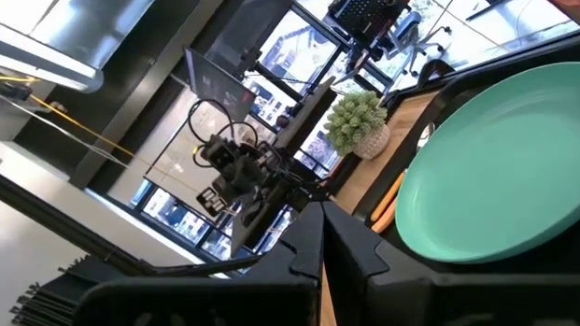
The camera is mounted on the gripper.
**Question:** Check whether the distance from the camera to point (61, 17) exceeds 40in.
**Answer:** yes

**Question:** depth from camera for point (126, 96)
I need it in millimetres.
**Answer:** I'd say 3254mm.

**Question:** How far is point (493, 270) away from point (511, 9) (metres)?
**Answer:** Approximately 3.062m.

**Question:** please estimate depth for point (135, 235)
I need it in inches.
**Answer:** Approximately 133.2in.

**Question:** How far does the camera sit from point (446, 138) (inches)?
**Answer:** Roughly 17.4in from the viewpoint.

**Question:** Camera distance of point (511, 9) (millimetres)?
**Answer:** Somewhere near 2458mm.

